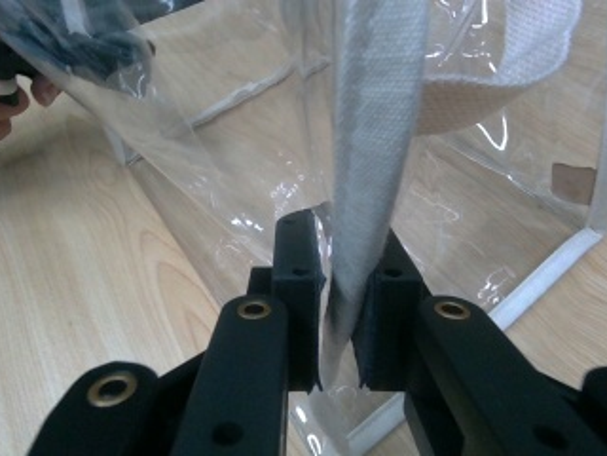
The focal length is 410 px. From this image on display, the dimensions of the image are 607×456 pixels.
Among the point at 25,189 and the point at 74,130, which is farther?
the point at 74,130

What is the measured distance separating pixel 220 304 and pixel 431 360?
0.578 feet

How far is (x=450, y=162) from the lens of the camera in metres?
0.283

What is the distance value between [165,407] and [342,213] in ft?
0.149

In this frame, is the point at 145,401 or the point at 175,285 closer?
the point at 145,401

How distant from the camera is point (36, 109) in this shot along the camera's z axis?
13.58 inches

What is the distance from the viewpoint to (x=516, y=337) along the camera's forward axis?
21.1 centimetres

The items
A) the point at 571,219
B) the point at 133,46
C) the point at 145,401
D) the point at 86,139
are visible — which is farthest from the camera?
the point at 86,139

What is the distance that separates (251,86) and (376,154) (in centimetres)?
29.7

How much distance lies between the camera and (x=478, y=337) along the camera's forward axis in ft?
0.216

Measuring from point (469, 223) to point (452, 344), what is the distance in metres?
0.204

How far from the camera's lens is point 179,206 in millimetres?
272

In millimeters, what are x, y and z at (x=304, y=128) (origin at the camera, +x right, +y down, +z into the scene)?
(0, -76, 316)

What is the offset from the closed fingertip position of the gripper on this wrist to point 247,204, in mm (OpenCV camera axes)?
(-42, -22, 161)

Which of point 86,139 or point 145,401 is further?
point 86,139

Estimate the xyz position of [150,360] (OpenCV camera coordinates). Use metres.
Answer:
(-0.080, 0.069, 0.213)

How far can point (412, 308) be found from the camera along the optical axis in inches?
3.09

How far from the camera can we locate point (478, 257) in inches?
9.39

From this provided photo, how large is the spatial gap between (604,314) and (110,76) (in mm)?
287

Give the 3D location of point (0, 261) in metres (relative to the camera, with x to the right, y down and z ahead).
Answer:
(-0.193, 0.021, 0.254)

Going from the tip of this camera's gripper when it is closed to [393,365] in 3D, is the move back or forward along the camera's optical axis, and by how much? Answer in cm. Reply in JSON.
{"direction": "back", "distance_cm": 3.1}

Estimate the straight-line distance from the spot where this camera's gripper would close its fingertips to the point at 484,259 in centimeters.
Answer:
15.9

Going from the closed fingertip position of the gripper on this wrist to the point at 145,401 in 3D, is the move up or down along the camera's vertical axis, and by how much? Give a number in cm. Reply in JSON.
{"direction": "down", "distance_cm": 1.7}

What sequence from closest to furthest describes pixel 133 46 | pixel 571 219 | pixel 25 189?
1. pixel 133 46
2. pixel 571 219
3. pixel 25 189

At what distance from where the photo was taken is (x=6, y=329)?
0.226 meters

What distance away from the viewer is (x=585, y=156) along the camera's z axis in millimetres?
279
